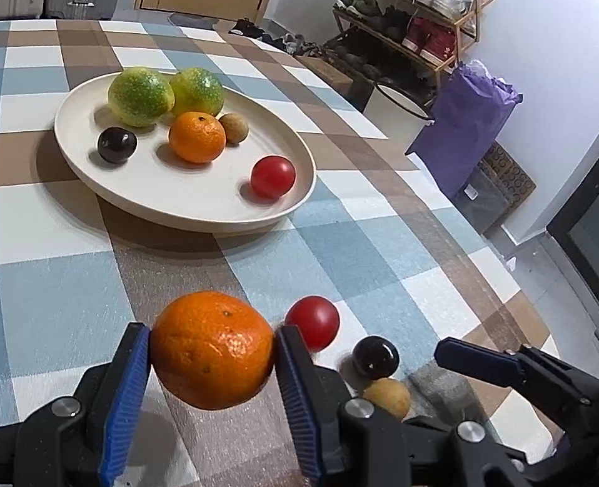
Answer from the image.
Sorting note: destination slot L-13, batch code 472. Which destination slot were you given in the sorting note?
The destination slot is L-13.
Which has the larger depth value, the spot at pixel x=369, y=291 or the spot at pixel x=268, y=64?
the spot at pixel x=268, y=64
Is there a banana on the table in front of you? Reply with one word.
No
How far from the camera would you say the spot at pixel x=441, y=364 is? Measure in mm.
about 244 millimeters
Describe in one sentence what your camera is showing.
A gripper holds an orange citrus fruit above a checkered tablecloth, with other small round items nearby and a pale plate of fruit behind, while shoes on a rack and a purple bag are visible in the background.
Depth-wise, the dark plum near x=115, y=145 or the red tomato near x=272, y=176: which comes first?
the dark plum
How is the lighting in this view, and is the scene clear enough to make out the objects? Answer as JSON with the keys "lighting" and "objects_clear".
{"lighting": "bright indoor", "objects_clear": true}
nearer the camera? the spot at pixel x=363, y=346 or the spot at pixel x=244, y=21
the spot at pixel x=363, y=346
